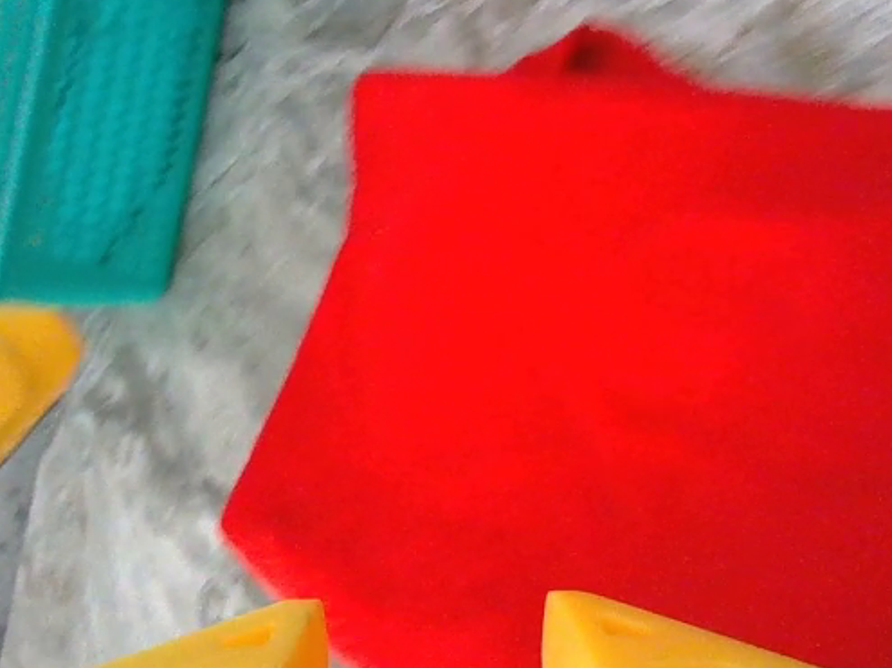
Operator: Align with the red cloth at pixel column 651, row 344: left or right? Answer in a sentence.
Robot: For alignment with the red cloth, the direction of travel is right.
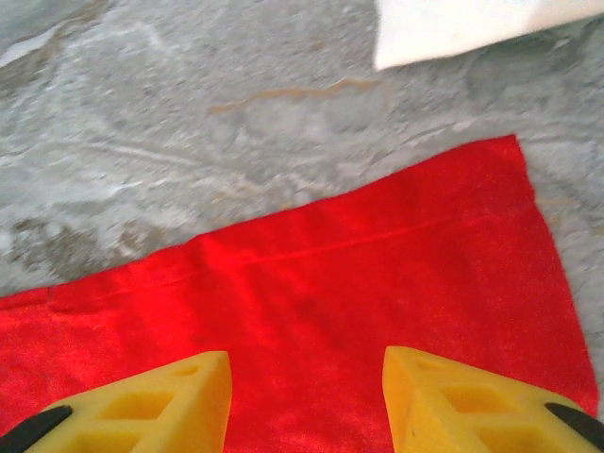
Operator: Align with the red cloth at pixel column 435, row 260: left or right? Answer in a sentence.
Robot: For alignment with the red cloth, the direction of travel is right.
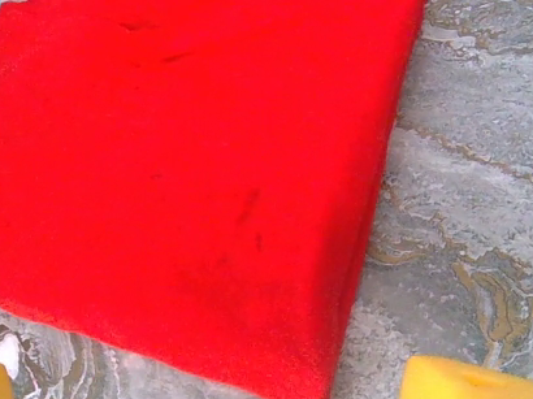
Operator: Align with the red cloth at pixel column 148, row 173: left or right? Answer in a sentence.
Robot: For alignment with the red cloth, the direction of travel is left.
